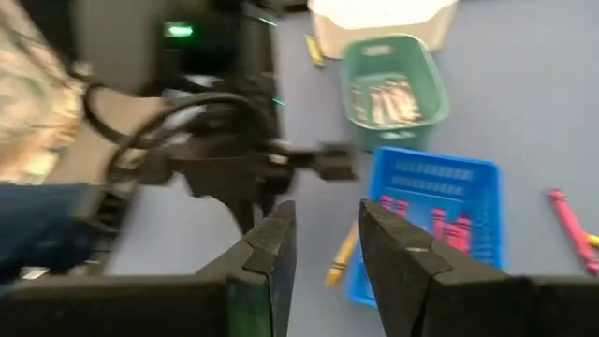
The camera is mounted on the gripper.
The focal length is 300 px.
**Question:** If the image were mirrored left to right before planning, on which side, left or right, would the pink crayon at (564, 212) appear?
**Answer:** Left.

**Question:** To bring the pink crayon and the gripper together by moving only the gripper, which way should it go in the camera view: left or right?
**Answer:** Right.

